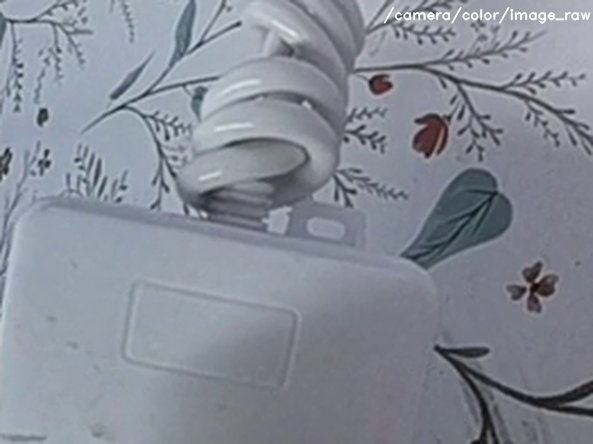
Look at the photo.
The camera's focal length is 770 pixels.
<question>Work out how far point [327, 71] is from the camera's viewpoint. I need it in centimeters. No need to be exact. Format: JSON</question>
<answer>{"answer_cm": 15}</answer>
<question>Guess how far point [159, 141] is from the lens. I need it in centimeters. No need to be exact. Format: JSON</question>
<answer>{"answer_cm": 27}</answer>
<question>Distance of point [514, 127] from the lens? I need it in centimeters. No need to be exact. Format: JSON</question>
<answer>{"answer_cm": 18}</answer>
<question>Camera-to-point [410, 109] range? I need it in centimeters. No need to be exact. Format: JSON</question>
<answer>{"answer_cm": 20}</answer>
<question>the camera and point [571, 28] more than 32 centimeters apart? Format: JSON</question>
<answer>{"answer": false}</answer>
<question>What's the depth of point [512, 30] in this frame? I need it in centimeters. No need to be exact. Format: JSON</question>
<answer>{"answer_cm": 18}</answer>
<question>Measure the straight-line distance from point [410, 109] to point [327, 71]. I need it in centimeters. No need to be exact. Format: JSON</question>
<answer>{"answer_cm": 5}</answer>
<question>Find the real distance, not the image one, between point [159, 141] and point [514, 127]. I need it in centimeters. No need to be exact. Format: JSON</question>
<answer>{"answer_cm": 14}</answer>
